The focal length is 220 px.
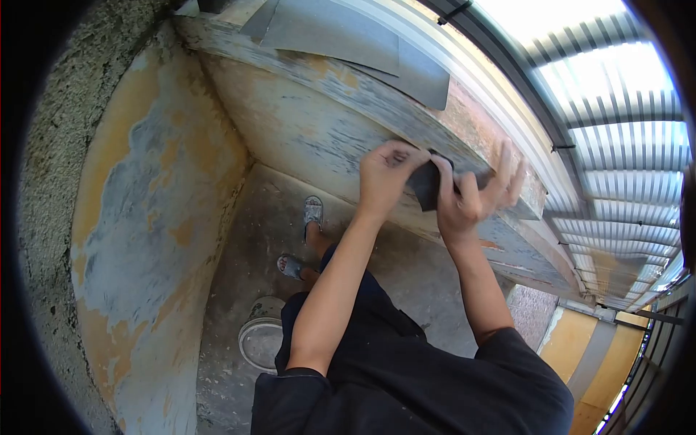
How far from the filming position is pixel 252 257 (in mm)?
1197

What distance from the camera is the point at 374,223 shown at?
1.024 ft

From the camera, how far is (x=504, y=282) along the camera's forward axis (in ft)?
6.848

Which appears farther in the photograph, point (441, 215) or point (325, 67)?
point (441, 215)

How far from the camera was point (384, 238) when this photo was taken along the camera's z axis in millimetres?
1540

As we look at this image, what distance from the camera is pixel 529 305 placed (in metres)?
2.611

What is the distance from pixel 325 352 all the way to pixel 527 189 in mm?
425

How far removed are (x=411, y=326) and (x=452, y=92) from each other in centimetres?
50.1

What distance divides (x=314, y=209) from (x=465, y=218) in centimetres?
104.5

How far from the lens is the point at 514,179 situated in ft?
0.737

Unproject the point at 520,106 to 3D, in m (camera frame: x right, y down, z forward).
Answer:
(0.193, -0.132, 0.185)

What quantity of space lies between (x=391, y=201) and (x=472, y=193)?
112 millimetres

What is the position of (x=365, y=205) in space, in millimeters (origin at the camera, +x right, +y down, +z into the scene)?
(12, -18, 317)

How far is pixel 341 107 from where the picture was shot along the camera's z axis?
0.300 meters

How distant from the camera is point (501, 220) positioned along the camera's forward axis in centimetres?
46.5

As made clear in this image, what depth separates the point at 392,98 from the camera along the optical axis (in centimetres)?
21.2

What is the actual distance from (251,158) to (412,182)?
0.902 meters

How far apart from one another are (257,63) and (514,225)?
24.99 inches

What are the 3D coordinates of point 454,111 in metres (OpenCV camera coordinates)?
(0.116, -0.126, 0.226)
